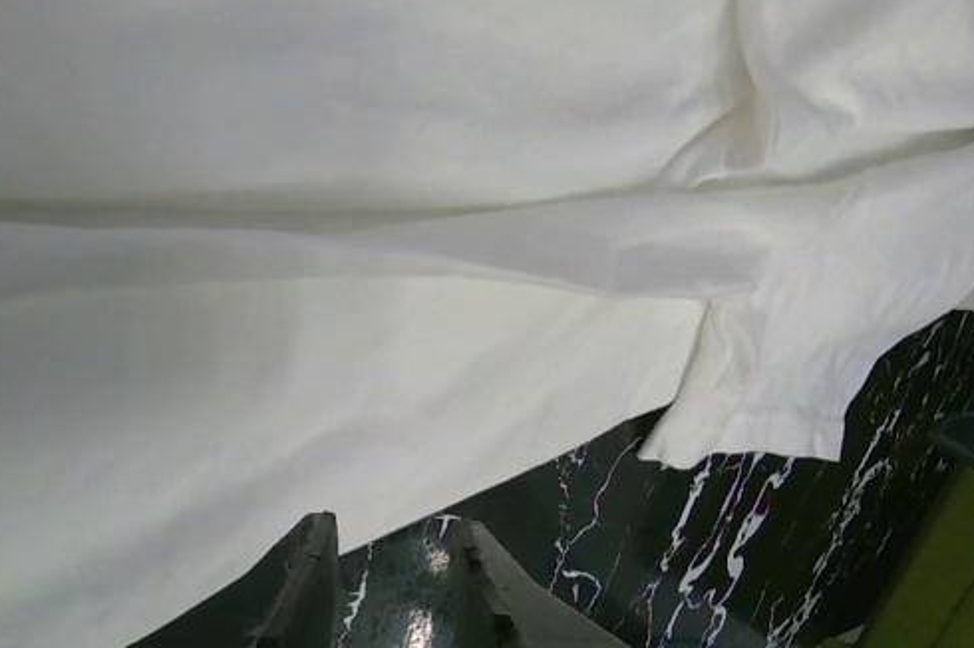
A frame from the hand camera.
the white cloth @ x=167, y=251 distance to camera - 148mm
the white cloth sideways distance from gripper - 43mm to the left
